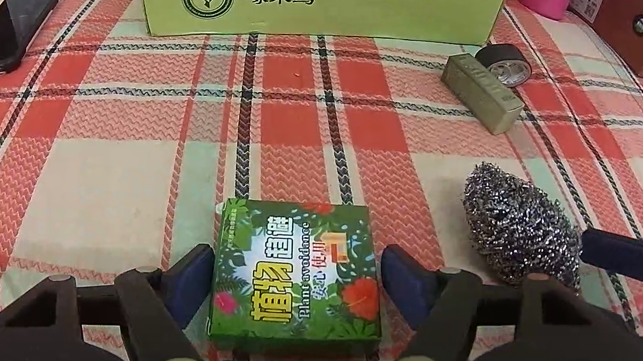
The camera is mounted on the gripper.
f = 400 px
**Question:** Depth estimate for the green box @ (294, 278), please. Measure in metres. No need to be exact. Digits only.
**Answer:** 0.13

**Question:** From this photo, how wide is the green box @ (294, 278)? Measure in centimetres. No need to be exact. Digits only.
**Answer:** 6

